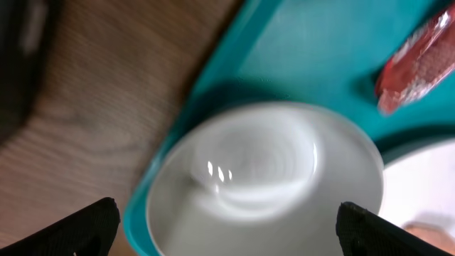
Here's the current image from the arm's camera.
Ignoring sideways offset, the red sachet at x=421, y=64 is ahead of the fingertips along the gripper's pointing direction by 0.056 meters.
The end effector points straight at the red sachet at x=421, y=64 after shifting 0.105 meters to the right and 0.049 meters up.
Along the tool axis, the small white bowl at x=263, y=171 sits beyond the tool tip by 0.059 meters.
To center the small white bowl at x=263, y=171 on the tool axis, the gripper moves 0.025 meters to the right and 0.024 meters down.
